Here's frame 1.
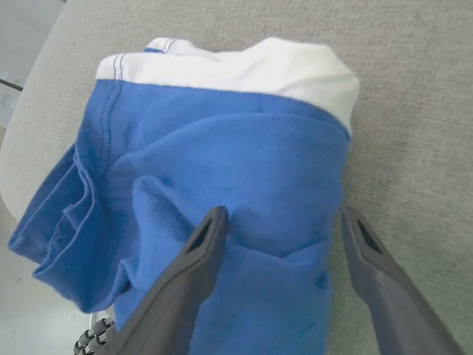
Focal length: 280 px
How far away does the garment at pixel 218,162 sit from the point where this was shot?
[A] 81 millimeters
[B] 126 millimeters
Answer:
B
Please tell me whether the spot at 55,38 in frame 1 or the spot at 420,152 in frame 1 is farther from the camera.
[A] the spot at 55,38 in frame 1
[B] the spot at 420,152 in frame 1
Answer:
A
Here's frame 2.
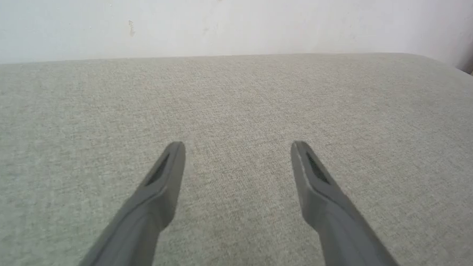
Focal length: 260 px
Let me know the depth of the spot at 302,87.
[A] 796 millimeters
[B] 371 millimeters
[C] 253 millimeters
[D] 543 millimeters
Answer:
C
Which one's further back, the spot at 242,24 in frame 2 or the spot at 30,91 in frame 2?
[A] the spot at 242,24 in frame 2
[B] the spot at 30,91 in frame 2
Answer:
A
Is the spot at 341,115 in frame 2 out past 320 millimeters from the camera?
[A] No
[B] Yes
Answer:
A
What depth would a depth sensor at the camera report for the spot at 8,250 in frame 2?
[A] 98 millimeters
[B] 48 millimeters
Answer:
A
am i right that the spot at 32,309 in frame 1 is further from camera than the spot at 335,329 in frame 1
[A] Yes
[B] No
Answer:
A
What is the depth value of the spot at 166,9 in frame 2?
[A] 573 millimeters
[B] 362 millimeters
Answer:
B
